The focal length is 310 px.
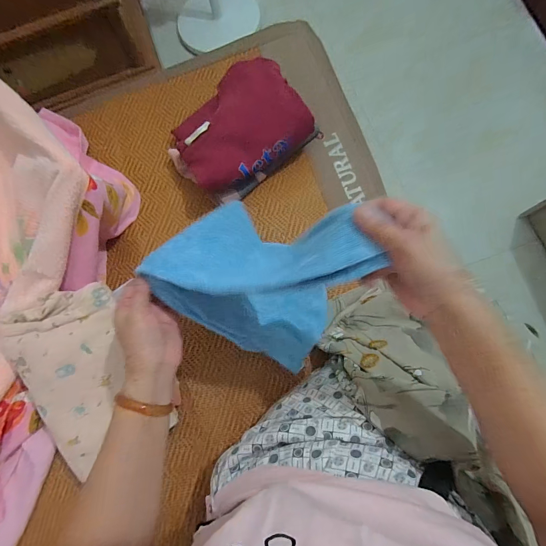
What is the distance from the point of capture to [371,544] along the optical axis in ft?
0.749

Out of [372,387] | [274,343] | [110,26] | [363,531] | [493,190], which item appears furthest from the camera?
[493,190]

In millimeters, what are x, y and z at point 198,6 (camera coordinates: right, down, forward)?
(-307, -1096, 1289)

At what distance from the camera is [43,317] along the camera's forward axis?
0.476 metres

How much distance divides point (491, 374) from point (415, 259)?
0.370 feet

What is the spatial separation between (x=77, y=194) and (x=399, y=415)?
1.715 feet

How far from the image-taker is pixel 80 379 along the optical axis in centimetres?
47.5

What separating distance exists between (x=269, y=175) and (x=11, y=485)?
669 mm

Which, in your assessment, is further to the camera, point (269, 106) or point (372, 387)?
point (269, 106)

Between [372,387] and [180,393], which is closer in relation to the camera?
[372,387]

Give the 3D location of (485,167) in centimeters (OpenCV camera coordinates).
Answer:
(75.1, -37.3, 110.9)

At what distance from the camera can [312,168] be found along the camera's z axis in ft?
1.923

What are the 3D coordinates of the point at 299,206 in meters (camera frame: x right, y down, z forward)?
(0.048, -0.122, 0.574)

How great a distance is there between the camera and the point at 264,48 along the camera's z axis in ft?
2.103

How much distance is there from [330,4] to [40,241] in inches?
52.74

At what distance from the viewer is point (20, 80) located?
93.2 cm

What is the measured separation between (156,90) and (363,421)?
0.723m

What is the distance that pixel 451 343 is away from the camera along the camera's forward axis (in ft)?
0.878

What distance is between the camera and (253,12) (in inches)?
51.70

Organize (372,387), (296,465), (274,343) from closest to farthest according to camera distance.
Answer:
(296,465), (372,387), (274,343)

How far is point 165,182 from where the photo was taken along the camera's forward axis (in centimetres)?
60.9

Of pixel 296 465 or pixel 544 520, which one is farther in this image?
pixel 296 465

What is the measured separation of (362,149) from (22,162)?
558 millimetres
